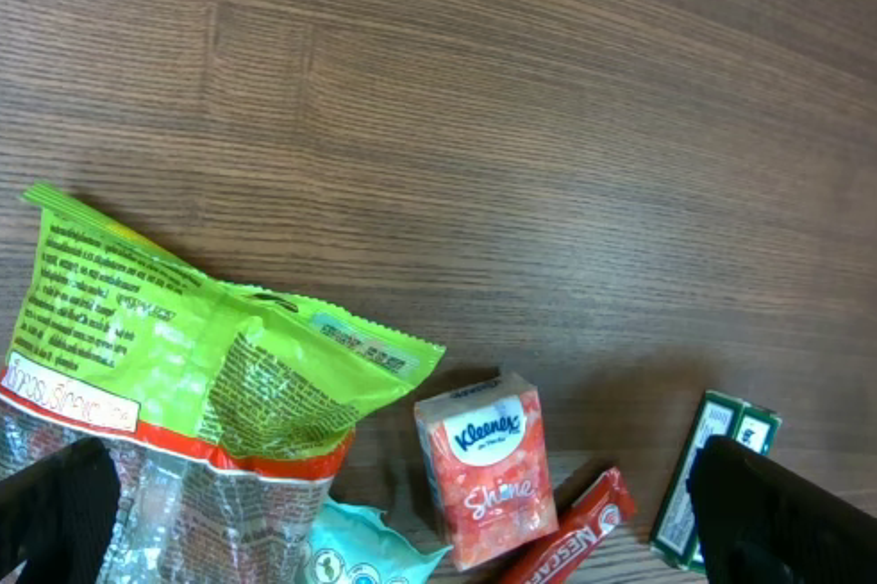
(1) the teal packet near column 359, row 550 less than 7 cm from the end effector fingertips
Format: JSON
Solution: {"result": false}
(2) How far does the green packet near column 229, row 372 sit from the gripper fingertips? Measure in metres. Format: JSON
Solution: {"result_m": 0.108}
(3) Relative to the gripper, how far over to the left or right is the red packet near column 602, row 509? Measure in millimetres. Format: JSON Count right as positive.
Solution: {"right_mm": 101}
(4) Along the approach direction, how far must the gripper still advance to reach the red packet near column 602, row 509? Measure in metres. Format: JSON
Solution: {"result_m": 0.141}
